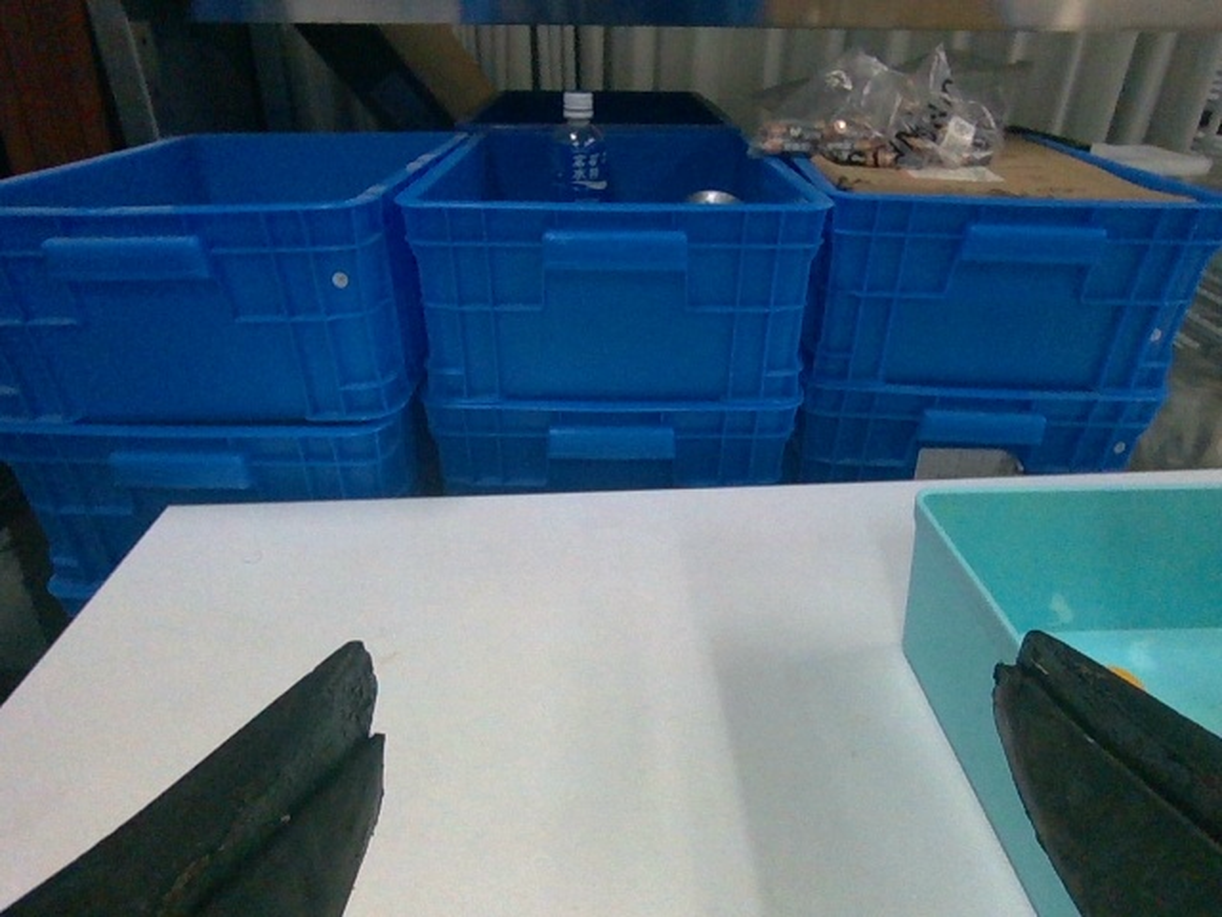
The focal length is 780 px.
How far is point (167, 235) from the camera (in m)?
0.50
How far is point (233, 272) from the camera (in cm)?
51.7
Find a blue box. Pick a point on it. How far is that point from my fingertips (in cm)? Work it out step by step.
Where the fingertips would meet: at (695, 653), depth ≈ 10.0 cm
Blue box: at (638, 297), depth ≈ 57.8 cm
Ahead = object depth - fingertip depth = 57.8 - 10.0 = 47.8 cm
Right of the fingertips ≈ -0.1 cm
Down from the fingertips ≈ -15.8 cm
Distance = √(ahead² + right² + down²) = √(47.8² + (-0.1)² + (-15.8)²) = 50.3 cm
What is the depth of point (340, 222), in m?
0.50
